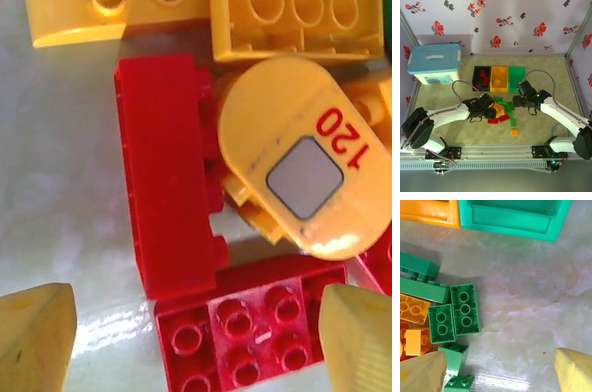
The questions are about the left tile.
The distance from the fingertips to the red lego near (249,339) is 5cm.
